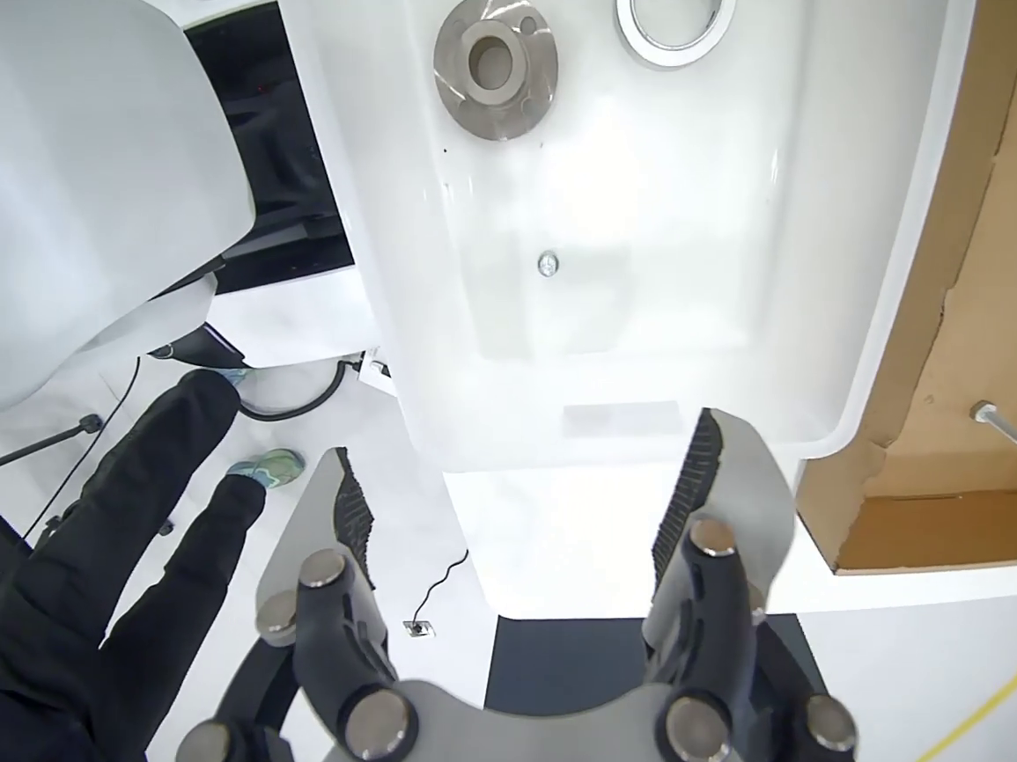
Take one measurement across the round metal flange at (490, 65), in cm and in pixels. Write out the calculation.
Physical span: about 5.5 cm
Edges: (433, 65), (557, 65)
Span in pixels = 557 - 433 = 124 px
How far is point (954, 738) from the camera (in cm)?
220.8
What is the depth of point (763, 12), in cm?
16.4
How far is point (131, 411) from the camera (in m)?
1.165
